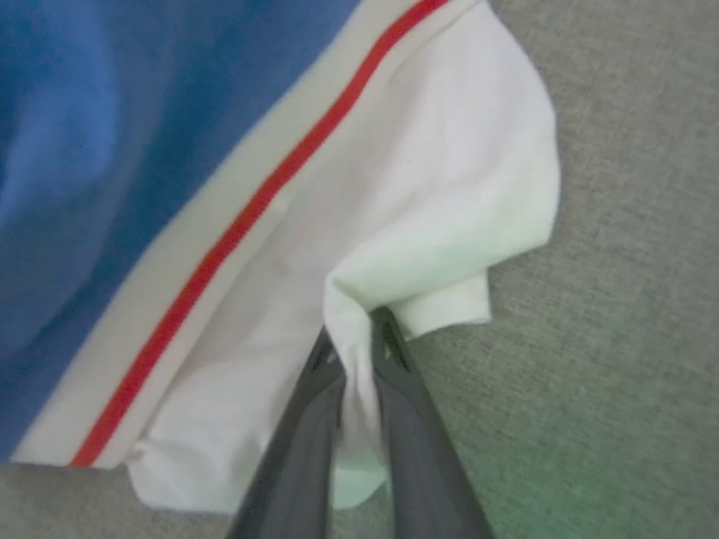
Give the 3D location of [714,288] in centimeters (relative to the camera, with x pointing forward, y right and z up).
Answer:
(8.5, 8.6, -0.5)

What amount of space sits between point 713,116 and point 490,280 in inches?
2.94

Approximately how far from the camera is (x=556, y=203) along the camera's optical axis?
0.294 feet

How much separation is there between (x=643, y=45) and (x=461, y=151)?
6.1 centimetres

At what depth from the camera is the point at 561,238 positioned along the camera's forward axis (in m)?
0.09

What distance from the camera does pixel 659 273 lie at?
0.287 ft

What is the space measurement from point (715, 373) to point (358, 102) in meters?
0.11

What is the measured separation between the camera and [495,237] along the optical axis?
87 millimetres

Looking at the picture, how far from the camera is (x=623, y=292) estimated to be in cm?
8.8

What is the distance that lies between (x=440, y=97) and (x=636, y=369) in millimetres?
84

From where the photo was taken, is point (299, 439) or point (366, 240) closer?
point (299, 439)

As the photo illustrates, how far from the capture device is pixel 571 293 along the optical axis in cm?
8.9

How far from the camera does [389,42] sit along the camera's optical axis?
101mm

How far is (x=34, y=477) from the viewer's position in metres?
0.10

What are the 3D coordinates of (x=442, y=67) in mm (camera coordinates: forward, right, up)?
(101, 23, 56)

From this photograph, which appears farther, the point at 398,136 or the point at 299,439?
the point at 398,136

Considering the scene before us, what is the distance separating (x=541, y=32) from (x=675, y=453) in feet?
0.37

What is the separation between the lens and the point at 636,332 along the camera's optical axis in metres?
0.09

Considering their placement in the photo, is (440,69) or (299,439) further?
(440,69)

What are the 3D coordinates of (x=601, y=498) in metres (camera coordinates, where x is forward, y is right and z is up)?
(0.082, 0.055, -0.053)
